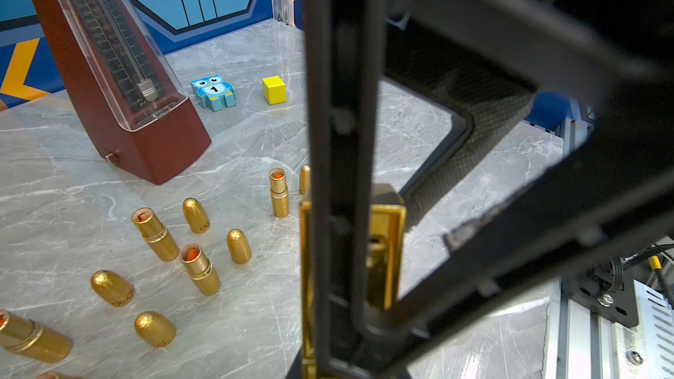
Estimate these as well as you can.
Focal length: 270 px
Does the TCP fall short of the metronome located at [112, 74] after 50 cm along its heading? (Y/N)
N
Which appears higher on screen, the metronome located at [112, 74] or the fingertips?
The metronome located at [112, 74] is higher in the photo.
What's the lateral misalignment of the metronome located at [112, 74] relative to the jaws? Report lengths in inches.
In the left-right direction, the metronome located at [112, 74] is displaced from the claw by 8.8 in to the left.
